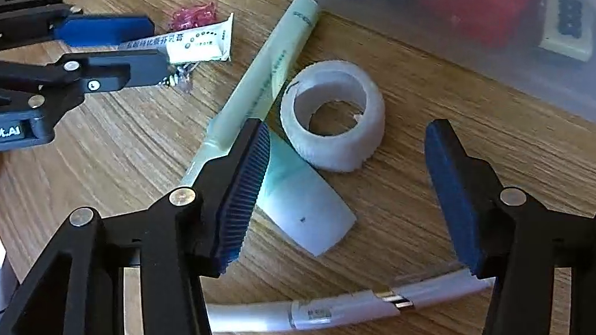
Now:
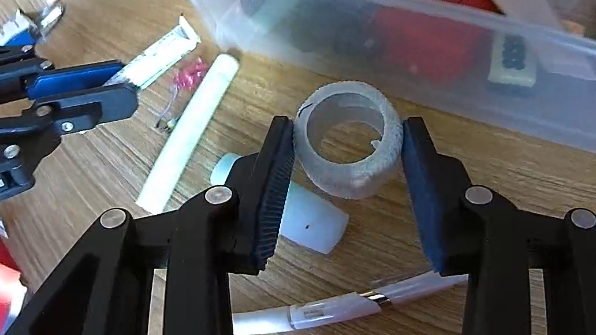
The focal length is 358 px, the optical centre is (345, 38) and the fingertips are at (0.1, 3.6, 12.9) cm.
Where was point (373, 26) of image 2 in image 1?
out of view
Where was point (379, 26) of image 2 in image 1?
out of view
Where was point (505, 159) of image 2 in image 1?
[549, 141]
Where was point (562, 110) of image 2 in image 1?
out of view
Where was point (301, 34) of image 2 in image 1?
out of view
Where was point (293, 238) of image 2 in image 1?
[287, 231]
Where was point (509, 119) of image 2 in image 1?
[558, 95]
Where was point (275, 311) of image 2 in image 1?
[275, 306]
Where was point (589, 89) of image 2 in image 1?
out of view
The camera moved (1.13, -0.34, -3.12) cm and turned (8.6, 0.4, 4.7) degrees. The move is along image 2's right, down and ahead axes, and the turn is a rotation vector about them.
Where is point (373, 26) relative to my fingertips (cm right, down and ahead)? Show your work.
In image 1: out of view, so can't triangulate
Estimated depth ≈ 14.4 cm
Right of the camera = (x - centre x) × depth / focal length = (373 - 345) × 14.4 / 358 = 1.1 cm
Down from the camera = (y - centre y) × depth / focal length = (26 - 38) × 14.4 / 358 = -0.5 cm
Offset = (right, down, depth) - fingertips = (1.1, -0.5, 14.4) - (0.1, 3.6, 12.9) = (1.0, -4.1, 1.5) cm
Is that point where the fingertips would close? no
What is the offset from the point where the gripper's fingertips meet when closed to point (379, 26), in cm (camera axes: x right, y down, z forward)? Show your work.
In image 1: out of view, so can't triangulate
Estimated depth ≈ 14.3 cm
Right of the camera = (x - centre x) × depth / focal length = (379 - 345) × 14.3 / 358 = 1.4 cm
Down from the camera = (y - centre y) × depth / focal length = (26 - 38) × 14.3 / 358 = -0.5 cm
Offset = (right, down, depth) - fingertips = (1.4, -0.5, 14.3) - (0.1, 3.6, 12.9) = (1.3, -4.1, 1.4) cm
Is that point where the fingertips would close? no
